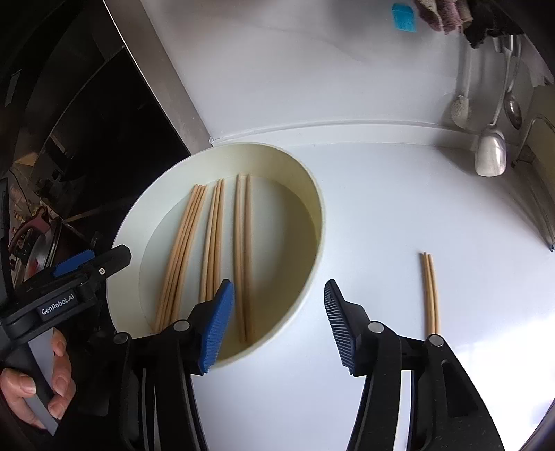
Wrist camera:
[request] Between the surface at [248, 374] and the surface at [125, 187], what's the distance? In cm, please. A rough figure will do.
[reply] roughly 46 centimeters
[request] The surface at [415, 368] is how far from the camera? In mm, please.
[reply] roughly 60 millimeters
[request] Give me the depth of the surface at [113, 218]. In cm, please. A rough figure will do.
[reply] roughly 42 centimeters
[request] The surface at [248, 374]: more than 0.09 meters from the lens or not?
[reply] yes
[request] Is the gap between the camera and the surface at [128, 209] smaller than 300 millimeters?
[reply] no
